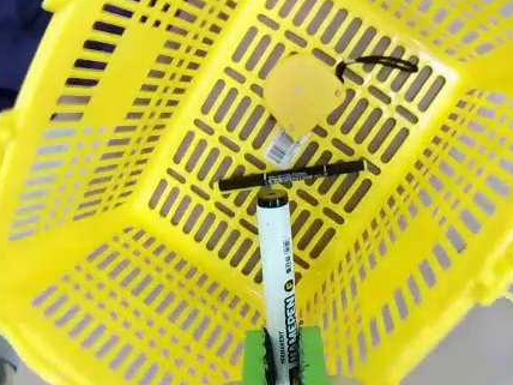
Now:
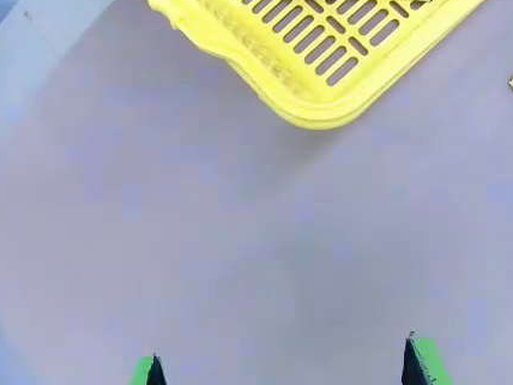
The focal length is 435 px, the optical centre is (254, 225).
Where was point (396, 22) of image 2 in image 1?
[332, 228]
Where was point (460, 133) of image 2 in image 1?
hidden
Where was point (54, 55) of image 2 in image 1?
hidden
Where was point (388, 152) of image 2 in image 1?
hidden
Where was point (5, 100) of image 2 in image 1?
hidden
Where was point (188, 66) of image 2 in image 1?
hidden
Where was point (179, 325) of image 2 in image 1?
out of view
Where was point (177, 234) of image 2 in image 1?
out of view
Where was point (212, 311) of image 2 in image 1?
out of view
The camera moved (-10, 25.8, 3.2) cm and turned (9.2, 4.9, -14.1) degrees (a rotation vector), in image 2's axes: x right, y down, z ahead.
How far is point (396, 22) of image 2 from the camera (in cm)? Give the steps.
In image 1: (332, 228)
Lens distortion: too large to triangulate
Depth by eye ≈ 34.6 cm
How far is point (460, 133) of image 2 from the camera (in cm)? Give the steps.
In image 1: hidden, so can't triangulate
Depth by eye ≈ 35.0 cm
